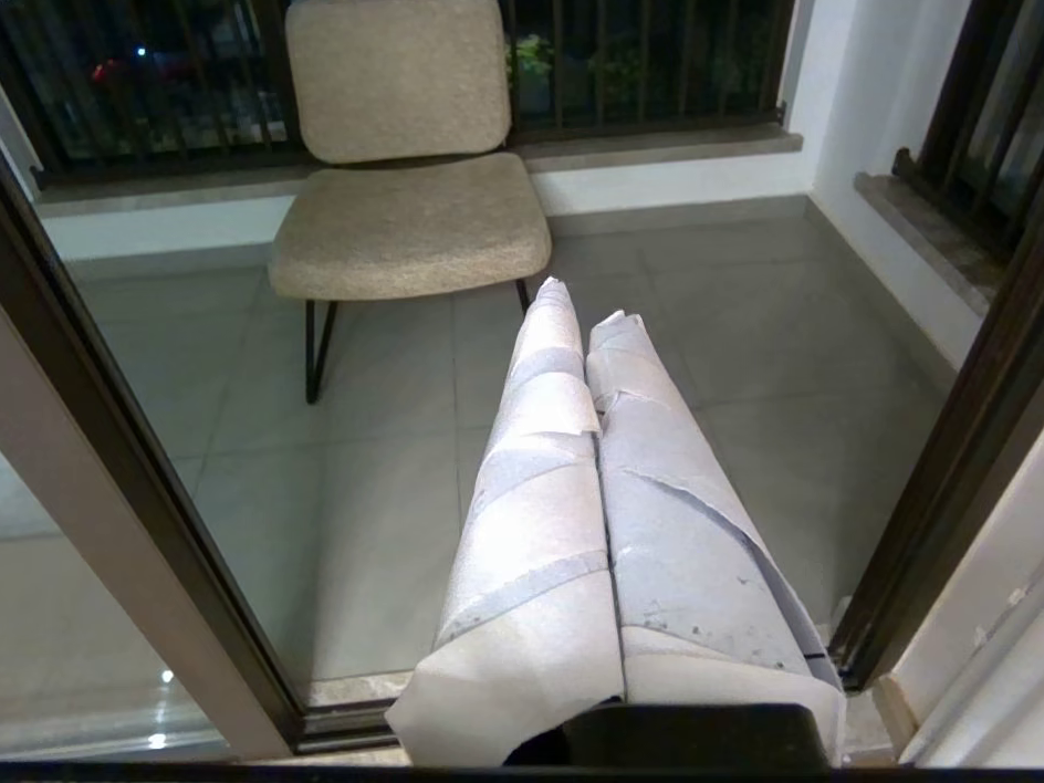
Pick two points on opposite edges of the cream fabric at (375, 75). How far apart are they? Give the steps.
Physical size ≈ 51.2 cm
Endpoints: (294, 82), (503, 66)
Apparent size = sqrt((503 - 294)^2 + (82 - 66)^2) = 210 px
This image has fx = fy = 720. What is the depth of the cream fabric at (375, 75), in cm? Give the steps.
Distance = focal length * physical size / apparent size = 720 * 51.2 / 210 = 175.5 cm
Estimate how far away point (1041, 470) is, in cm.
70.6
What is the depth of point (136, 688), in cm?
112.8
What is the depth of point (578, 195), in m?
2.233
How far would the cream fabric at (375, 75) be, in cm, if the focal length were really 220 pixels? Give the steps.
Distance = focal length * physical size / apparent size = 220 * 51.2 / 210 = 53.6 cm
